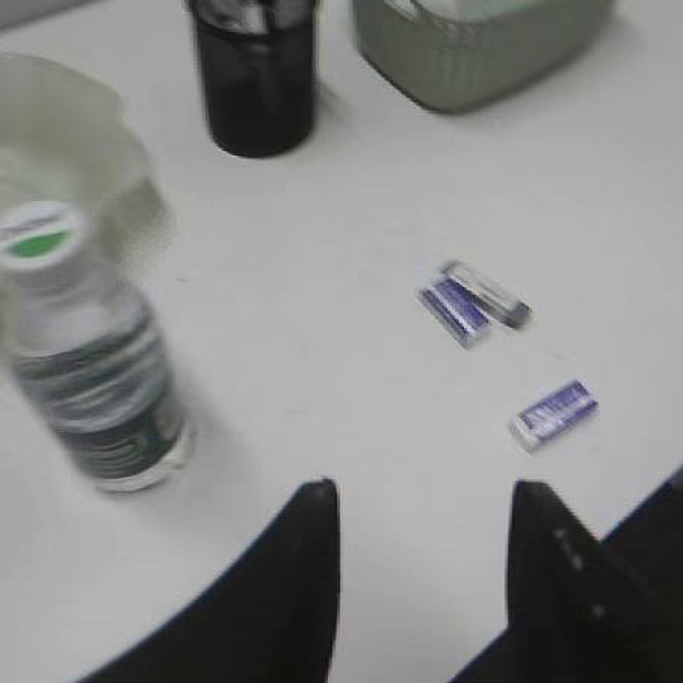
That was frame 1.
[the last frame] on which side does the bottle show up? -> left
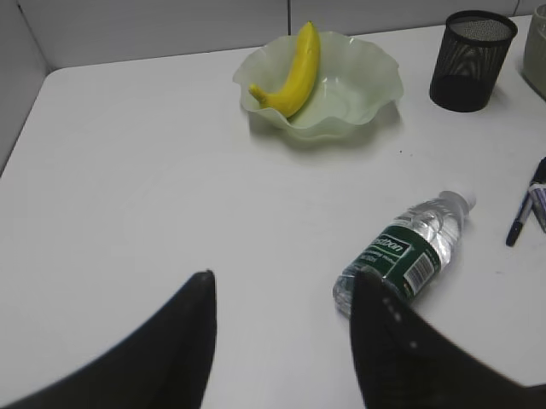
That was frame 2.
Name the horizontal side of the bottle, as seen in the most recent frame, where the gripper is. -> left
